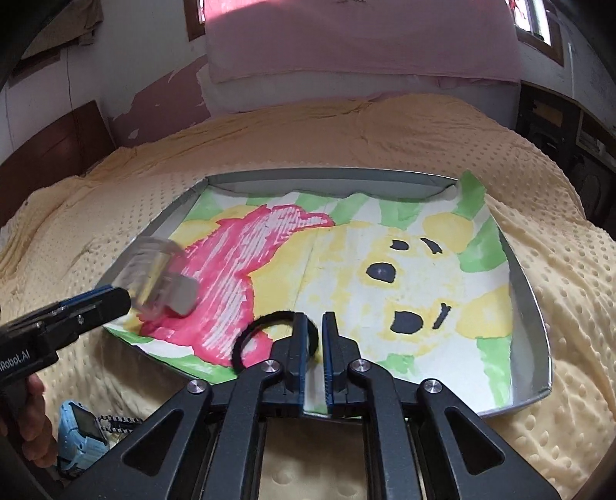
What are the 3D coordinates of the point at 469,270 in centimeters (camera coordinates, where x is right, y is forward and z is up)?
(13.1, 16.3, -0.9)

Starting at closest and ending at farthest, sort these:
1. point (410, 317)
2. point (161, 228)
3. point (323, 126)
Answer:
point (410, 317) → point (161, 228) → point (323, 126)

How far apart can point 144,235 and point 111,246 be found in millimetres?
112

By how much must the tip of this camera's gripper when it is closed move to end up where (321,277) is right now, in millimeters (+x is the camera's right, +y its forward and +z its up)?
(8, 53, 22)

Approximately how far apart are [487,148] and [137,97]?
64.49 inches

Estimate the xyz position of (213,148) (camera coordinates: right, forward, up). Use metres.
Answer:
(-0.312, 0.667, 0.363)

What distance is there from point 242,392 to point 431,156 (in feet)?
1.549

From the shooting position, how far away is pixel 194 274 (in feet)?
0.671

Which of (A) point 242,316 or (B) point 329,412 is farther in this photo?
(A) point 242,316

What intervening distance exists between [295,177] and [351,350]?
0.801 ft

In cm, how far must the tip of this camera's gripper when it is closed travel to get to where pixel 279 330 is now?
3.1

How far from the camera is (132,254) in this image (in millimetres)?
205

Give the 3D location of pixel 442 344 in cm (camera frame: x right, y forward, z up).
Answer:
(8.4, 12.6, -5.4)

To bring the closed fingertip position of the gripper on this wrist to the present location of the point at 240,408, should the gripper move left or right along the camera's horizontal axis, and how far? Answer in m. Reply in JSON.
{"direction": "left", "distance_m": 0.021}

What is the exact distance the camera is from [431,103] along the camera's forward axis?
0.532 metres

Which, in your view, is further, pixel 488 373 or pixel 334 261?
pixel 334 261

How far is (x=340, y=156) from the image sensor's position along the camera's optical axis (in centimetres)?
49.9

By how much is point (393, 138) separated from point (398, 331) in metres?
0.523

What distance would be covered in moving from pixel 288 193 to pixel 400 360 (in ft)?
0.766

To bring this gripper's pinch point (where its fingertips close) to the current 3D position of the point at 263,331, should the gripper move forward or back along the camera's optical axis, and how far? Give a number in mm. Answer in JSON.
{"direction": "forward", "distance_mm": 20}

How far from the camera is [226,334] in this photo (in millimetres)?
152

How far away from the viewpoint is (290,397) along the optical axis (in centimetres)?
6.7

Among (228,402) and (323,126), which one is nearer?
(228,402)

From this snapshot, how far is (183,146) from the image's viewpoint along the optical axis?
2.606 ft

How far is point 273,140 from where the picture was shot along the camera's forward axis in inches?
24.58

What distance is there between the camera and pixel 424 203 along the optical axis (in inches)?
9.58

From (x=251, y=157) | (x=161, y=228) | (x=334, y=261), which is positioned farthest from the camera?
(x=251, y=157)
